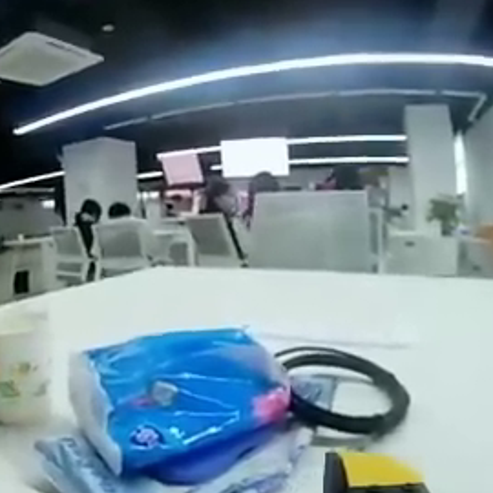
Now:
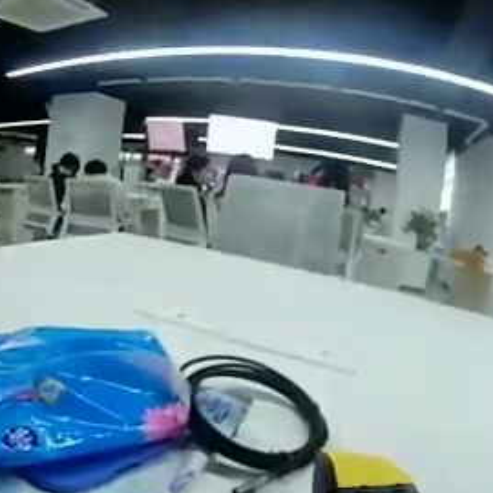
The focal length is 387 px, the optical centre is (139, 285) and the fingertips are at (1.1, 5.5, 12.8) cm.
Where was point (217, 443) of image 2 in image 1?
[320, 417]
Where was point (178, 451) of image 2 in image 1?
[284, 432]
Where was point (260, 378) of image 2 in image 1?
[338, 363]
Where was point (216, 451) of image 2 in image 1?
[319, 425]
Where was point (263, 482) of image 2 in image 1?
[365, 445]
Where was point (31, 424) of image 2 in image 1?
[154, 424]
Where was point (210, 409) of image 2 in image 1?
[305, 392]
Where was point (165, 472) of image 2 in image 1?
[279, 450]
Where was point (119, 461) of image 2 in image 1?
[238, 446]
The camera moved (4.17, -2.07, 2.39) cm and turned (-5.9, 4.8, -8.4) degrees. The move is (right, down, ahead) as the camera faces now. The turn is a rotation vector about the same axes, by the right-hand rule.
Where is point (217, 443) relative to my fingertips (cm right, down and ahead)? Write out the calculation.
Match in image 1: (320, 417)
Lens distortion: too large to triangulate
Depth: about 23.6 cm
Right of the camera: about 5.1 cm
Down from the camera: about 10.3 cm
Offset = (right, down, depth) - fingertips = (5.1, 10.3, 23.6) - (1.1, 5.5, 12.8) = (4.0, 4.8, 10.8) cm
Between the fingers? no
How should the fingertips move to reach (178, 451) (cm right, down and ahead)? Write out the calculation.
Match in image 1: (284, 432)
Lens distortion: too large to triangulate
Depth: about 23.8 cm
Right of the camera: about 2.5 cm
Down from the camera: about 11.0 cm
Offset = (right, down, depth) - fingertips = (2.5, 11.0, 23.8) - (1.1, 5.5, 12.8) = (1.4, 5.5, 11.0) cm
Between the fingers? no
